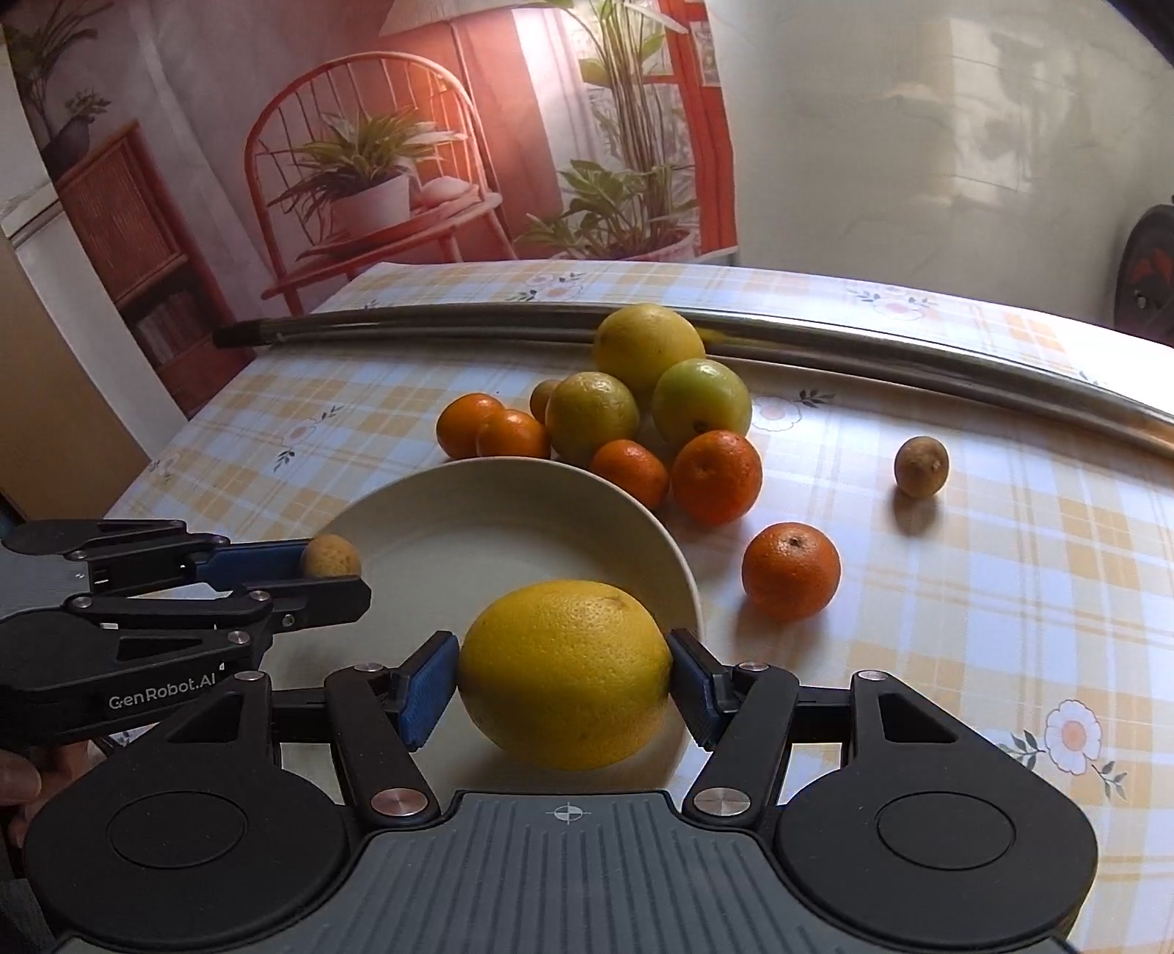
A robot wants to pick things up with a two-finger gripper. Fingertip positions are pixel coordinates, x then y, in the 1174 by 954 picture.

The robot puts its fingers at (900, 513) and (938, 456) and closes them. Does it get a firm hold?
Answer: Yes

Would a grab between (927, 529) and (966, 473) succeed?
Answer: No

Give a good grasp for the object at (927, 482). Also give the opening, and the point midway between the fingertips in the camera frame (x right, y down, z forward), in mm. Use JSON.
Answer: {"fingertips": [[870, 462], [962, 499]], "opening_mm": 49, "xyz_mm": [163, -15, 214]}

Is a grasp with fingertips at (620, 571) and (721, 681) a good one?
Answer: No

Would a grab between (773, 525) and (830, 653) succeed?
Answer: Yes

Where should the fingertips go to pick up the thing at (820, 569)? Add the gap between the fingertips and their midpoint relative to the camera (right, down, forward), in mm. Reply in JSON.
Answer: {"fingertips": [[715, 572], [862, 599]], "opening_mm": 60, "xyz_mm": [86, 28, 196]}

